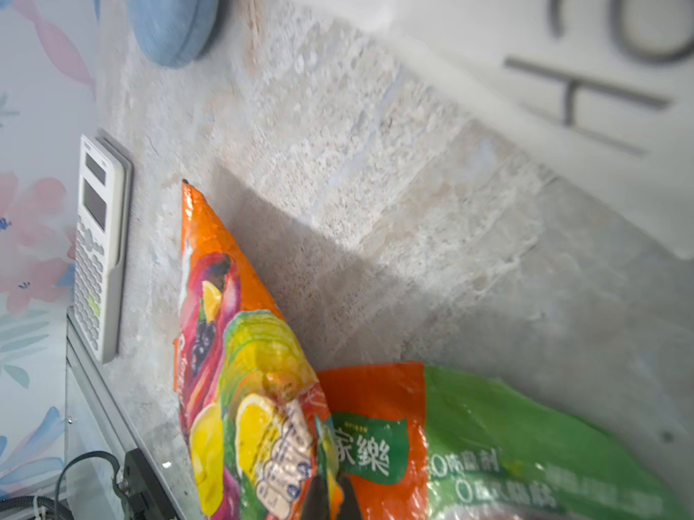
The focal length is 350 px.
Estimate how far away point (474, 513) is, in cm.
9.6
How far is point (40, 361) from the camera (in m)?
0.427
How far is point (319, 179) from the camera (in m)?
0.141
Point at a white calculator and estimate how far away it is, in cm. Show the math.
Pixel: (98, 245)
Edge pixels: (95, 359), (107, 137)
Span in pixels = √((107 − 95)² + (359 − 137)²) = 222 px
True span ≈ 17.7 cm
Distance from the camera = focal length × true span ÷ span in pixels = 350 × 17.7 ÷ 222 = 27.9 cm
